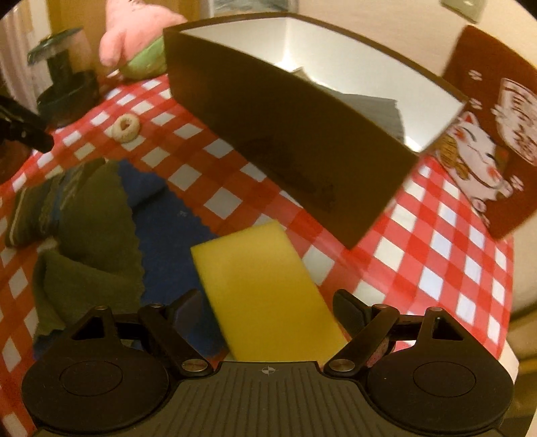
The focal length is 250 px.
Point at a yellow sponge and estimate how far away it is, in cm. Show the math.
Position in the image: (265, 295)
Opposite edges: (217, 322), (314, 282)
Span in the image = √((314 − 217)² + (322 − 282)²) = 105 px
True span ≈ 7.0 cm
Depth = focal length × true span ÷ span in the image = 250 × 7.0 ÷ 105 = 16.7 cm
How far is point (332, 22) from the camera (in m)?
0.417
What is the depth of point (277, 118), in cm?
19.1
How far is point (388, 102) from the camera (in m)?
0.270
